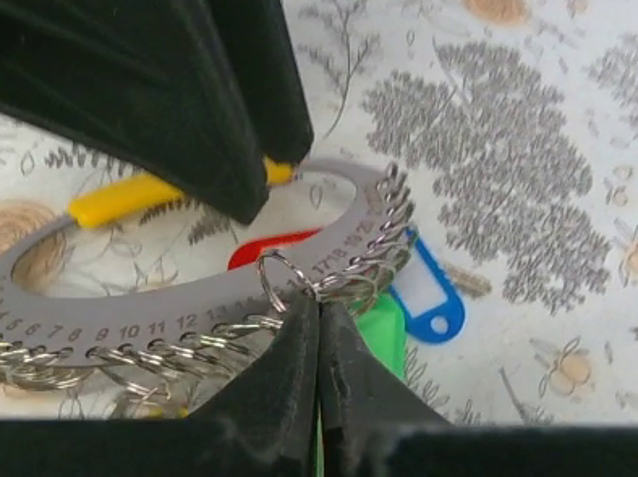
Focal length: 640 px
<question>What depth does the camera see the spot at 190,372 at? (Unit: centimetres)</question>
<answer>~16.9cm.</answer>
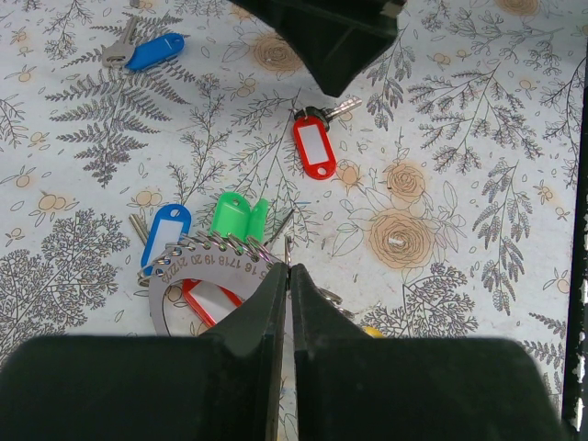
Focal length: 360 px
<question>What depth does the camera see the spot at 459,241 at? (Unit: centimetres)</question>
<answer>~22.5cm.</answer>
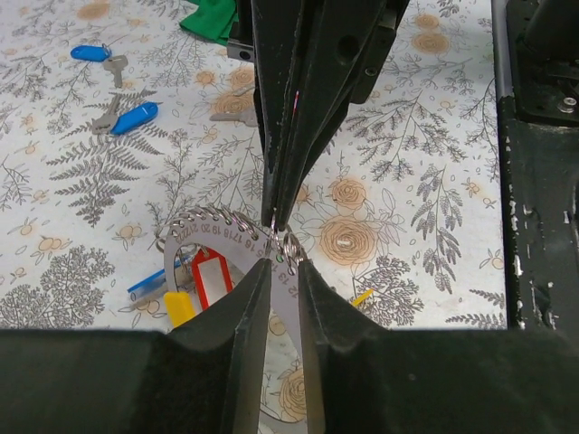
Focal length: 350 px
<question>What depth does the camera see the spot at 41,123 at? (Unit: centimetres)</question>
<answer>~32.7cm.</answer>
